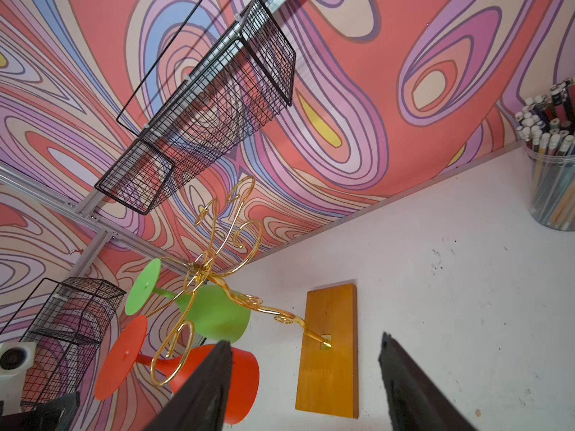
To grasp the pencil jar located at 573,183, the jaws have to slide right.
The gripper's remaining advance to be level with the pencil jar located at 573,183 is 216 millimetres.
